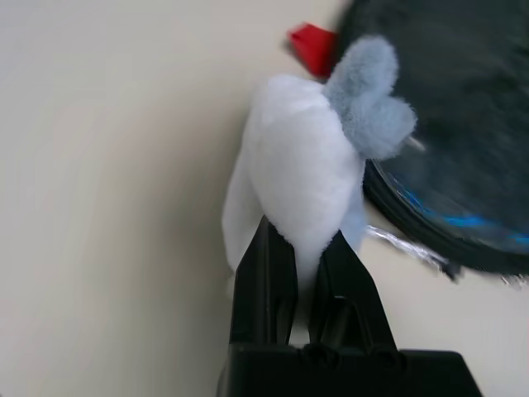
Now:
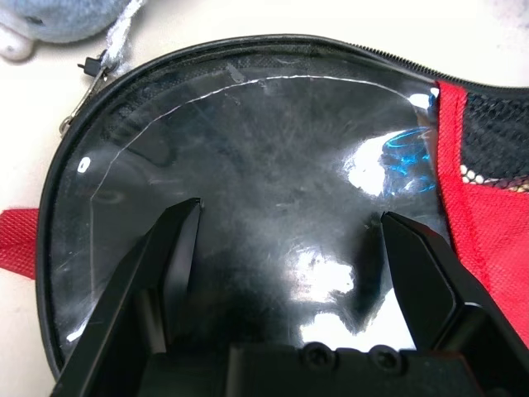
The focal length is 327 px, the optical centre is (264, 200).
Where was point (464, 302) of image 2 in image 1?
on the gripper
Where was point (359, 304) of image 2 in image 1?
out of view
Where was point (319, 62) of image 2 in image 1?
out of view
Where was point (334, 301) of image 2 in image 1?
out of view
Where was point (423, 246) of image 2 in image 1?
on the gripper
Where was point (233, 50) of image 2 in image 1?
out of view
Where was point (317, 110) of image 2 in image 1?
out of view
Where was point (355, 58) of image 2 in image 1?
out of view
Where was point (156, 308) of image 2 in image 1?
on the gripper
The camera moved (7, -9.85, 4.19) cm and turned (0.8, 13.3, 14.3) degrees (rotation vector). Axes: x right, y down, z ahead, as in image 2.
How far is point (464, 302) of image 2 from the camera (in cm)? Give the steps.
In image 1: it moves with the camera, so can't triangulate
Depth: about 7.8 cm
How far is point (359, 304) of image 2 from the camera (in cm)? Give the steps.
In image 1: out of view, so can't triangulate
Depth: about 13.2 cm
